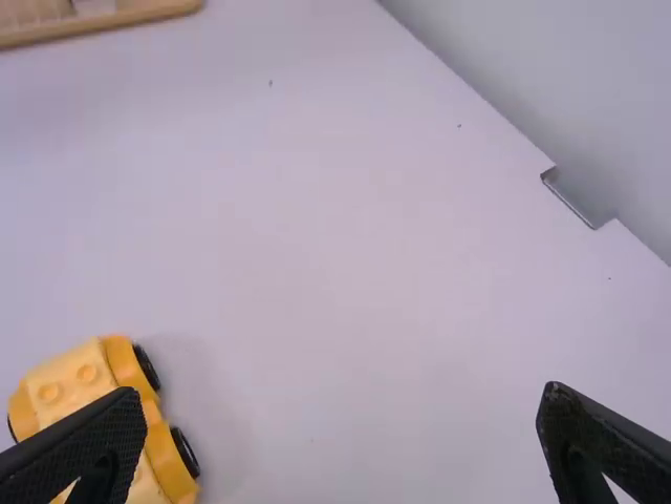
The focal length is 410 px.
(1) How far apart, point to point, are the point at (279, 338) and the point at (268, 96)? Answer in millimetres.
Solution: About 217 millimetres, straight-line.
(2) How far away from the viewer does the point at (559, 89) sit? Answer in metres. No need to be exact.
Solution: It's about 0.36 metres away.
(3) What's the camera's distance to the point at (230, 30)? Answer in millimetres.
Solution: Looks like 393 millimetres.
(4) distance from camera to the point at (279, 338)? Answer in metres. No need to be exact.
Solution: Maybe 0.25 metres.
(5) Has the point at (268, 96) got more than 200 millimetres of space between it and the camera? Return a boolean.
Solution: True
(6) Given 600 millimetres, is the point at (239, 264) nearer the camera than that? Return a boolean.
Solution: True
